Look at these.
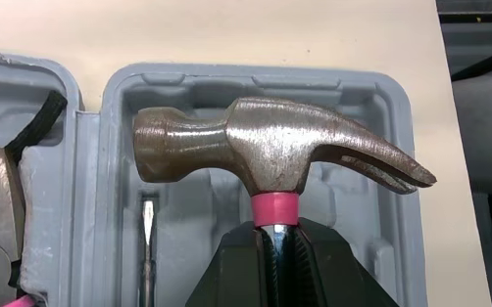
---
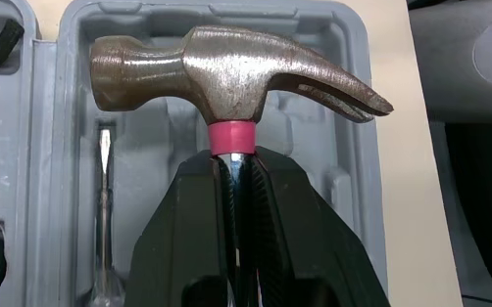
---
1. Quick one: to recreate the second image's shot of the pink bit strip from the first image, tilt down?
yes
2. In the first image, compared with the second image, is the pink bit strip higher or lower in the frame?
lower
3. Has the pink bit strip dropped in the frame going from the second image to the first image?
yes
